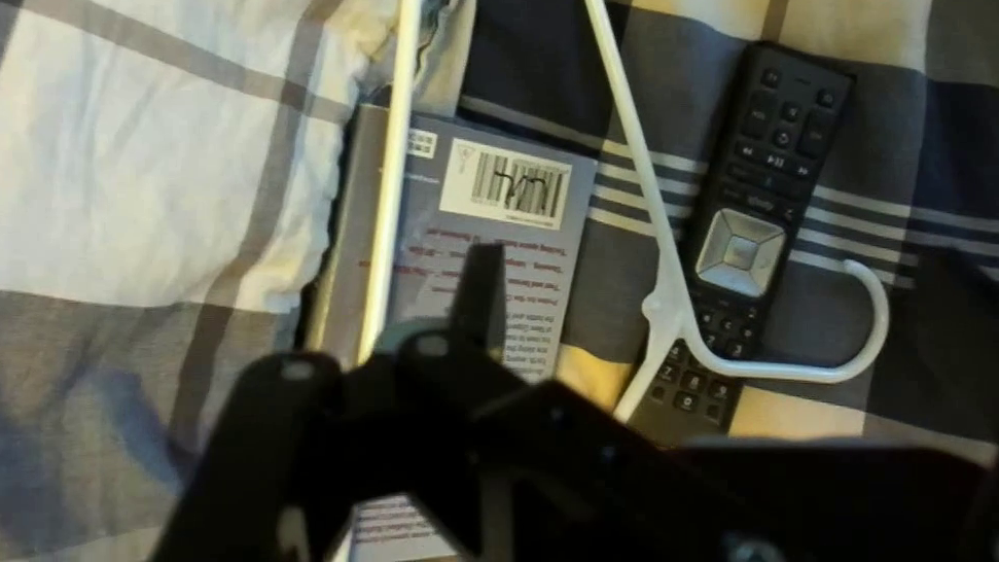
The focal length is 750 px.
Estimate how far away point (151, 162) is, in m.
0.22
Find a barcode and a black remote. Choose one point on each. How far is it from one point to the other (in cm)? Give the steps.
Barcode: at (515, 202), depth: about 30.9 cm
Black remote: at (766, 161), depth: about 33.2 cm
Offset across the image: about 11.1 cm
Depth offset = 33.2 - 30.9 = 2.3 cm
Total distance = sqrt(offset across the image^2 + depth offset^2) = sqrt(11.1^2 + 2.3^2) = 11.3 cm
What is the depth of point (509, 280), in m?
0.31
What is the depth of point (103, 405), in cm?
21.1
